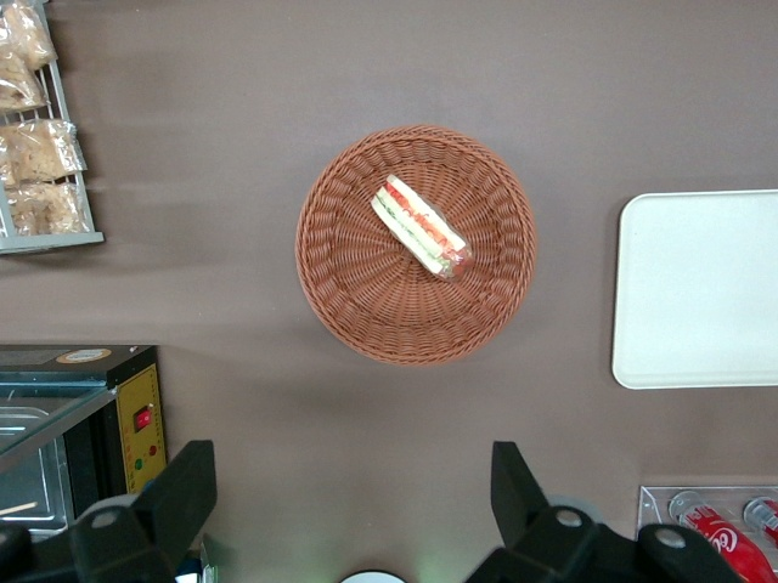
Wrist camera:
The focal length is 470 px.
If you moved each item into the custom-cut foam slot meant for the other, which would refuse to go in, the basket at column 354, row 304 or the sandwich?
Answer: the basket
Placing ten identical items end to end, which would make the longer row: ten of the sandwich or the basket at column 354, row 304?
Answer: the basket
